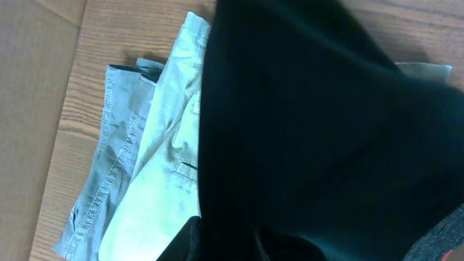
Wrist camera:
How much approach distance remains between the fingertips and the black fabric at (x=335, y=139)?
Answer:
Close to 152 mm.
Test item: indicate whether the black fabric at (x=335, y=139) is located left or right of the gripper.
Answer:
Going by the photo, right.
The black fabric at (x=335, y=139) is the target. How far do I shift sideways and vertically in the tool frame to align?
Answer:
Move the gripper 108 mm right and 37 mm down.
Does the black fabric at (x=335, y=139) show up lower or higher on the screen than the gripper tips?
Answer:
The black fabric at (x=335, y=139) is higher in the image.
